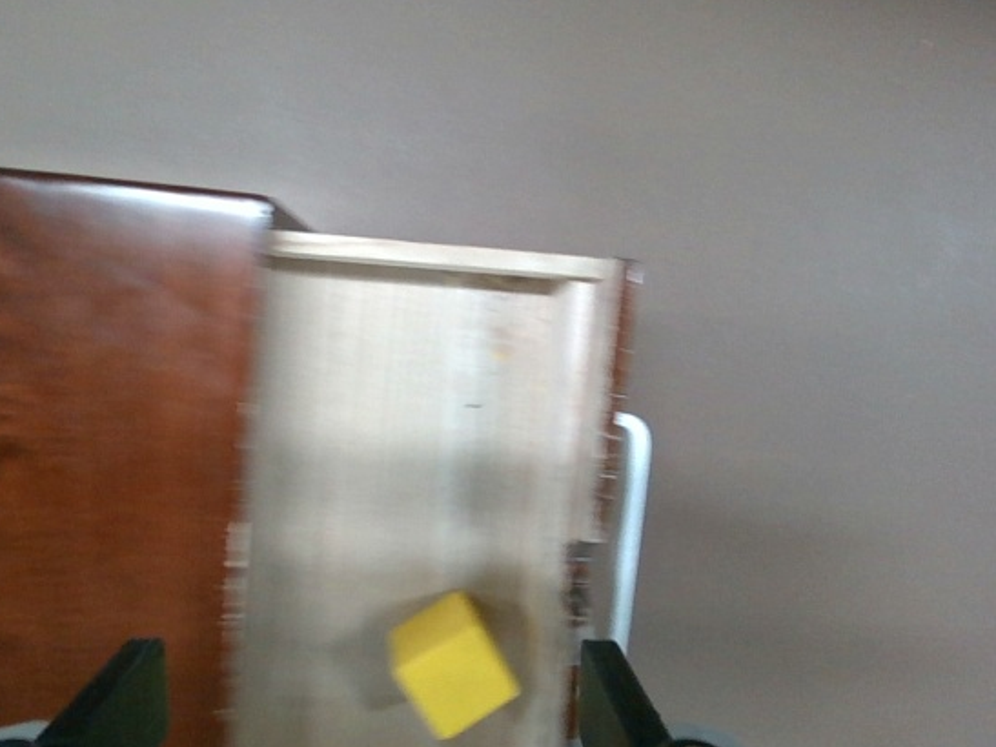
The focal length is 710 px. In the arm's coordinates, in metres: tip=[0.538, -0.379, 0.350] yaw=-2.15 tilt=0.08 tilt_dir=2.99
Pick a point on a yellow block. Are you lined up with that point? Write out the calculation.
Yellow block: pixel (456, 665)
Where the gripper would land: (386, 432)
Gap right in the image ≈ 0.034 m
Gap up in the image ≈ -0.118 m
Image right, in the arm's axes = (cos(yaw), sin(yaw)) = (cos(-2.15), sin(-2.15)) = (-0.547, -0.837)
Image up, in the arm's axes = (-sin(yaw), cos(yaw)) = (0.837, -0.547)
Move = gap right × image right + gap up × image up = 0.034 × (-0.547, -0.837) + (-0.118) × (0.837, -0.547) = (-0.117, 0.036) m
Target = tip + move = (0.538, -0.379) + (-0.117, 0.036) = (0.421, -0.343) m
Length of the move = √((-0.117)² + 0.036²) = 0.122 m
Lined up (within 0.02 m)? 0.122 ≥ 0.02, so no
